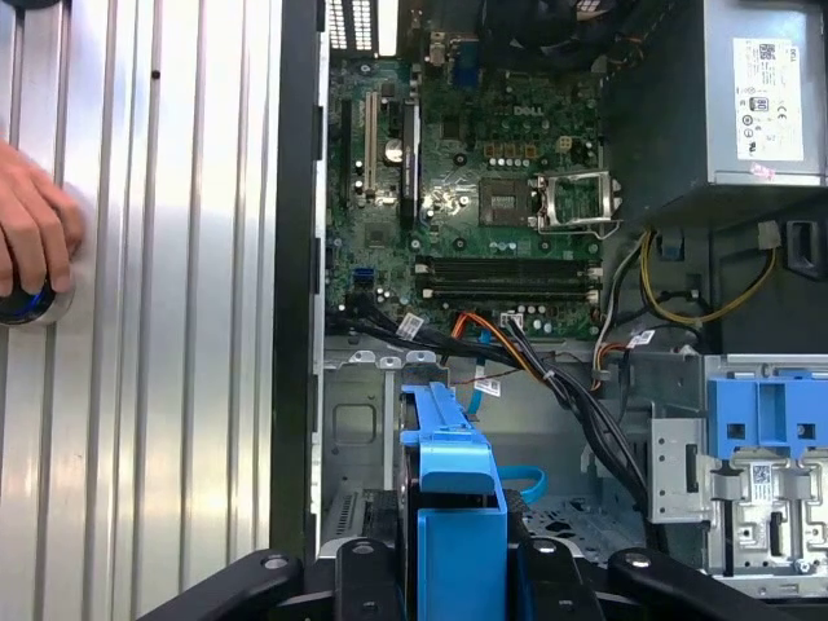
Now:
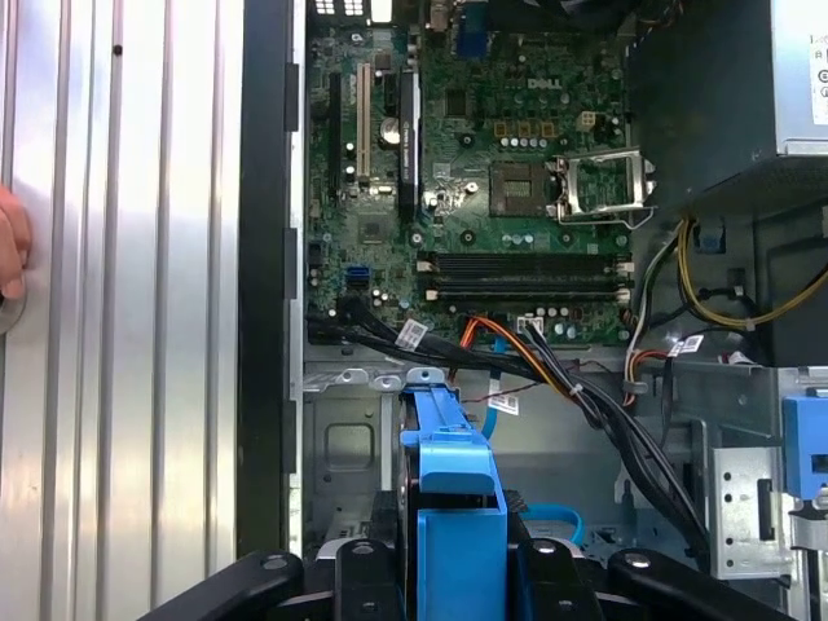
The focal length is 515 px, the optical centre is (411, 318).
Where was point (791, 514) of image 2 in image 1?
[712, 472]
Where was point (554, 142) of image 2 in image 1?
[536, 162]
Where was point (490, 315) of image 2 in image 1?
[478, 311]
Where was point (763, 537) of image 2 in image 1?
[689, 490]
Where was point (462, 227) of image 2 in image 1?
[455, 234]
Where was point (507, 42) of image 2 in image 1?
[496, 75]
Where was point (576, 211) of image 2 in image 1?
[554, 222]
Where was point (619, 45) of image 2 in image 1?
[593, 79]
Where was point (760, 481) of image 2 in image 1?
[687, 446]
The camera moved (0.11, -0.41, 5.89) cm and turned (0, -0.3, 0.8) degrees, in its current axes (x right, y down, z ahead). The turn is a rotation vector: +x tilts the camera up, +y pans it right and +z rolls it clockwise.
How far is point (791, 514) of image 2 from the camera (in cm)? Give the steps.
In image 1: (712, 472)
Lens distortion: small
Corrected for the turn = (712, 472) rotated by (0, 0.3, -0.8) degrees = (718, 468)
Parallax in x = 718 - 791 = -73 px
Pixels from centre = 718 - 411 = 307 px
Depth = (focal length × move right - pixels from centre × move ahead) / parallax = (515 × 0.11 - 307 × 5.89) / (-73) = (56.65 - 1808.23) / (-73) = -1751.58 / (-73) = 24.0 cm
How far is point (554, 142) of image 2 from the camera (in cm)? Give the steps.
In image 1: (536, 162)
Lens distortion: small
Corrected for the turn = (536, 162) rotated by (0, 0.3, -0.8) degrees = (537, 160)
Parallax in y = 160 - 142 = 18 px
Pixels from centre = 160 - 318 = -158 px
Depth = (focal length × move down - pixels from centre × move ahead) / parallax = (515 × (-0.41) - (-158) × 5.89) / 18 = (-211.15 - (-930.62)) / 18 = 719.47 / 18 = 40.0 cm
